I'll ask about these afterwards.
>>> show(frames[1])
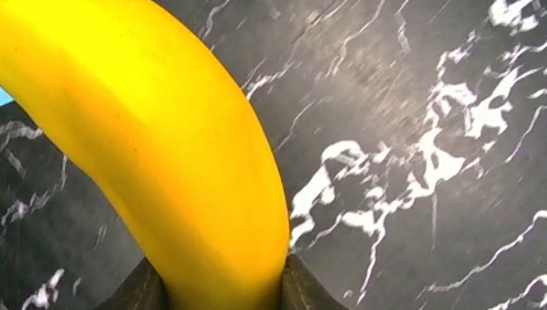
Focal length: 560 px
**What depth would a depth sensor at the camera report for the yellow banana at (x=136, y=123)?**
4.0 inches

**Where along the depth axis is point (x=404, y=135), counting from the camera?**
11.9 inches

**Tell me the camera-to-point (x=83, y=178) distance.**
11.9 inches

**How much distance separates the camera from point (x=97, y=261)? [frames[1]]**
12.2 inches

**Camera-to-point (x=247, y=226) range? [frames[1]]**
4.7 inches

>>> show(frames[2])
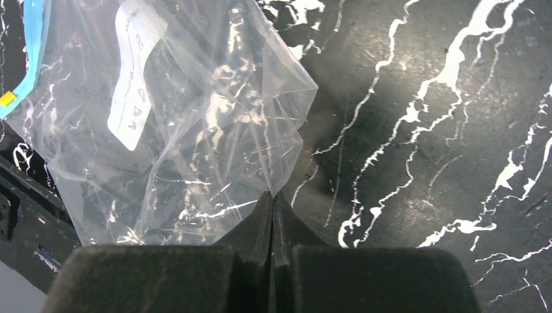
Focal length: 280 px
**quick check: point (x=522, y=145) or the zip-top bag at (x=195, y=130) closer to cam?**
point (x=522, y=145)

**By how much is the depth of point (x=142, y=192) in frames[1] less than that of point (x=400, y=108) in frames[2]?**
2.7 inches

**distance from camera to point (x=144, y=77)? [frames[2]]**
9.2 inches

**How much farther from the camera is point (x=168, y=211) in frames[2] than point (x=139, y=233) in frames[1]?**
5.7 inches

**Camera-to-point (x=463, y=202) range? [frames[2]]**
7.0 inches

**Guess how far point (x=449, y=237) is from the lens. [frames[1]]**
12.2 inches

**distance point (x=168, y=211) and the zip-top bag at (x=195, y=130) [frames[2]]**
3.3 inches

